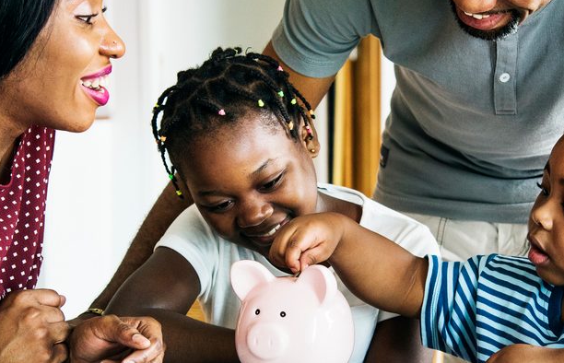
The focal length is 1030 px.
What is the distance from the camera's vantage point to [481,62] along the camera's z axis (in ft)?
5.65

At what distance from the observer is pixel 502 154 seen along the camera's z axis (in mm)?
1853

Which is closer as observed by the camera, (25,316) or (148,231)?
(25,316)

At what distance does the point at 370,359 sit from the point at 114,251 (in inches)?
97.4

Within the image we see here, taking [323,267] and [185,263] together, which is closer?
[323,267]

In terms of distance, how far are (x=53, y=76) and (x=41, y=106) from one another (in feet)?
0.14

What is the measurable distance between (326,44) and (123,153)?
219 cm

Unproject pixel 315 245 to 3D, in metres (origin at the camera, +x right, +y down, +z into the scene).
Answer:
(0.04, 0.08, 1.35)

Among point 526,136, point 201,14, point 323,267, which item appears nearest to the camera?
point 323,267

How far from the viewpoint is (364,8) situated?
5.89 feet

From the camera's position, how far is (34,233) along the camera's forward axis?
1.43m

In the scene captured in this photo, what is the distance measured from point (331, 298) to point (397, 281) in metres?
0.23

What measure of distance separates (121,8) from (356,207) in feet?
8.04

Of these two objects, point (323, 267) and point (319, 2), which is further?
point (319, 2)

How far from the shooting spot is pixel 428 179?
1990mm

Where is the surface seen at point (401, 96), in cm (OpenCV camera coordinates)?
(24, -17, 203)

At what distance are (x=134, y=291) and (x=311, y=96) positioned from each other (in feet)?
1.83

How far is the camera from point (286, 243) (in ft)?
4.38

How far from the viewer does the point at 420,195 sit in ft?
6.59

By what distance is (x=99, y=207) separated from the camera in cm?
380

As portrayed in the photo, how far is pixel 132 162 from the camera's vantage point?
12.9 feet

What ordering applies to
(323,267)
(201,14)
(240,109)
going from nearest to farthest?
(323,267), (240,109), (201,14)

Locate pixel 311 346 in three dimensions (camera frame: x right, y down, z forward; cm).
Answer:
(3, 19, 119)
